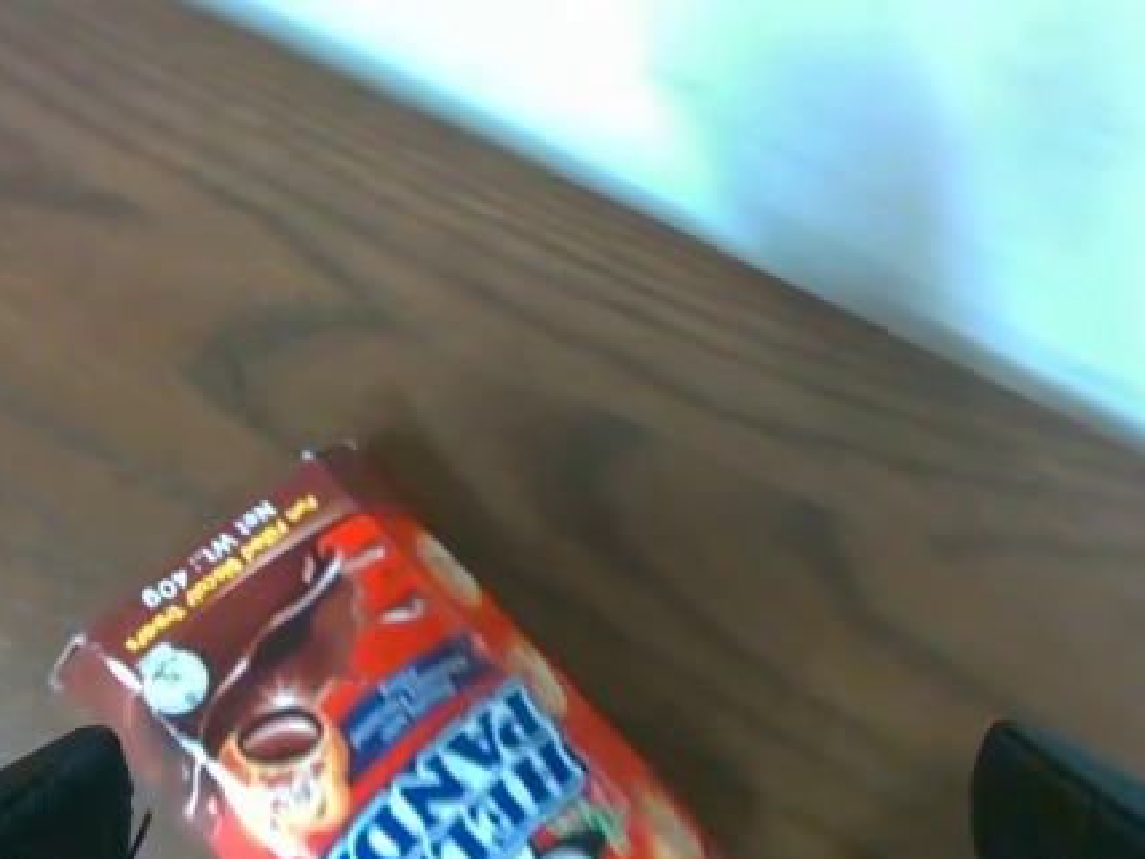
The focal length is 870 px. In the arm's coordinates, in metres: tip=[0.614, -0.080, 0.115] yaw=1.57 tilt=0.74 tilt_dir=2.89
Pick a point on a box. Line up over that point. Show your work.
Box: at (434, 817)
Where the gripper would land: (446, 766)
Error right in the picture: about -0.002 m
Error up in the picture: about -0.010 m
Picture right, in the arm's axes = (cos(yaw), sin(yaw)) = (cos(1.57), sin(1.57)) = (0.001, 1.000)
Picture up, in the arm's axes = (-sin(yaw), cos(yaw)) = (-1.000, 0.001)
Move = error right * picture right + error up * picture up = -0.002 * (0.001, 1.000) + (-0.010) * (-1.000, 0.001) = (0.010, -0.002) m
Target = tip + move = (0.614, -0.080) + (0.010, -0.002) = (0.624, -0.082) m
Length of the move = sqrt(0.010^2 + (-0.002)^2) = 0.010 m
Lined up to begin with (within 0.02 m)? 0.010 < 0.02, so yes
